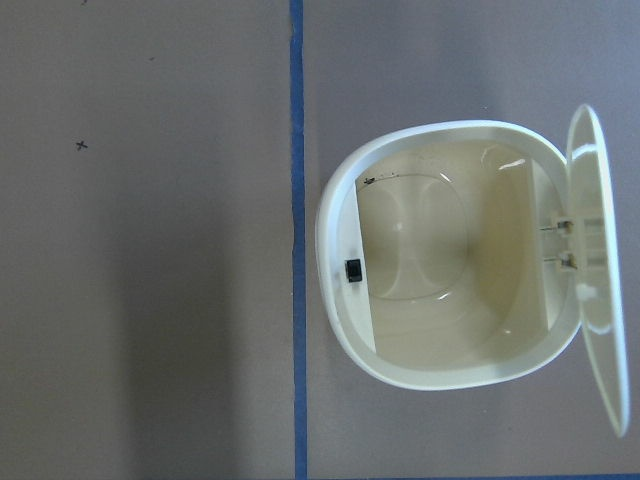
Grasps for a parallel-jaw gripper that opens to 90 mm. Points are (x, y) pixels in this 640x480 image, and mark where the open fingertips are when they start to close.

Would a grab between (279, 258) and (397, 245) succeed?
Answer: Yes

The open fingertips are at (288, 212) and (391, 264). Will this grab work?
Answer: Yes

